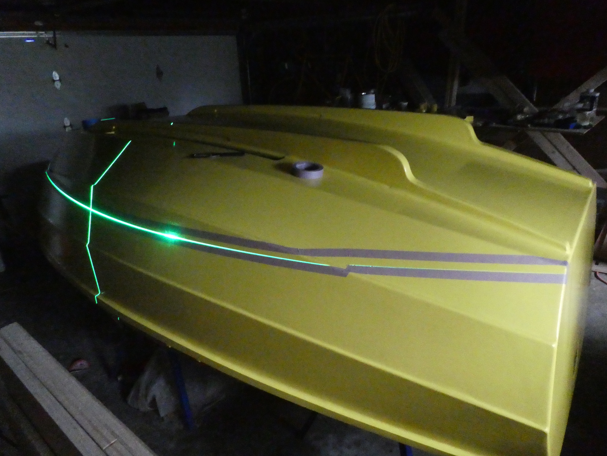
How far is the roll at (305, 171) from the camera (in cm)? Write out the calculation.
Endpoints: (291, 168), (323, 171)
True size: about 9.9 cm
Size in pixels = sqrt((323 - 291)^2 + (171 - 168)^2) = 32 px
Focal length: about 420 px
Depth = focal length * true size / size in pixels = 420 * 9.9 / 32 = 129.9 cm
